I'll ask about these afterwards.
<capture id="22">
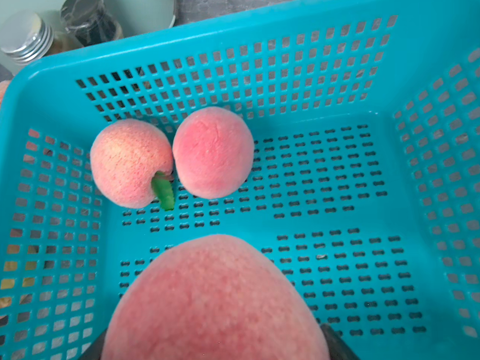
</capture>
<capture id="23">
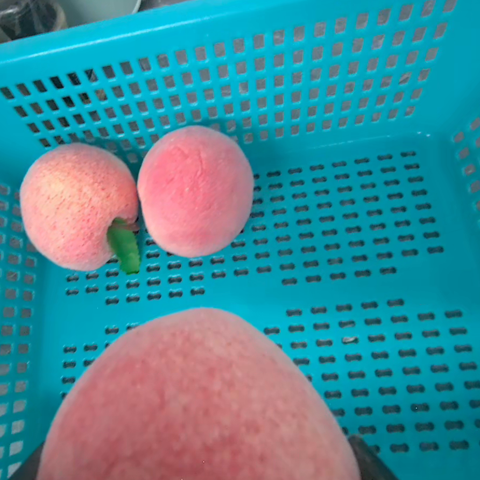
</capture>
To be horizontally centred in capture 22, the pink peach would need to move right.
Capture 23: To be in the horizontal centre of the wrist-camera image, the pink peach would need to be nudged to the right.
